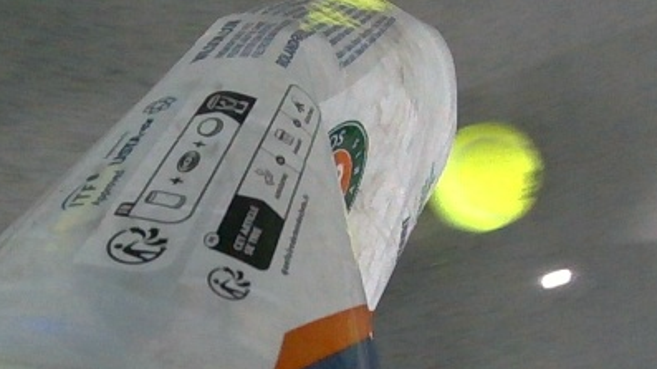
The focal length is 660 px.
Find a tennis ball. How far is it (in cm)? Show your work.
Location: (493, 172)
Edge pixels: (470, 231), (512, 128)
Apparent size = √((512 − 470)² + (231 − 128)²) = 111 px
Actual size ≈ 6.7 cm
Depth = focal length × actual size ÷ apparent size = 660 × 6.7 ÷ 111 = 39.8 cm
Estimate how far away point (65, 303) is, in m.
0.070
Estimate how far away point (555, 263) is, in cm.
51.5
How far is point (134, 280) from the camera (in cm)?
7.1
